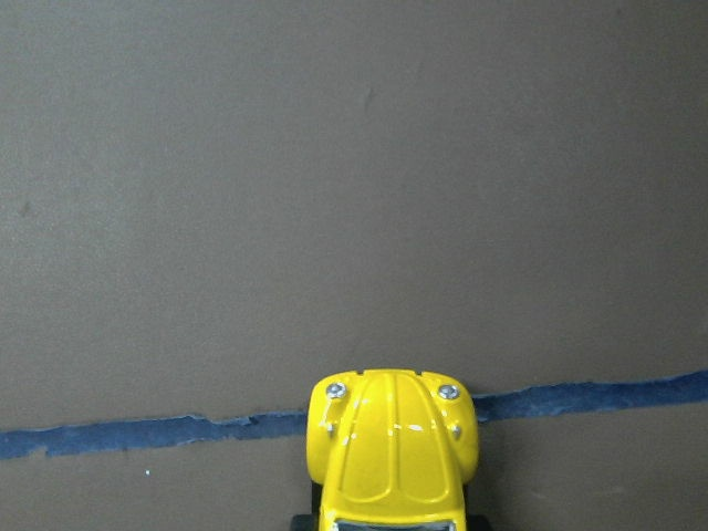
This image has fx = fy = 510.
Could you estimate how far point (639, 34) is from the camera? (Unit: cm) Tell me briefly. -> Point (639, 34) lies at roughly 18 centimeters from the camera.
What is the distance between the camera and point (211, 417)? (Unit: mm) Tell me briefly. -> The camera sees point (211, 417) at a depth of 169 millimeters.
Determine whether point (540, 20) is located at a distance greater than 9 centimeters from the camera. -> Yep.
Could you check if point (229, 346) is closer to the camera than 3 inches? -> Nope.
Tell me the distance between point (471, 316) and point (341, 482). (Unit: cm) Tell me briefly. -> The estimated distance from point (341, 482) to point (471, 316) is 7 centimeters.
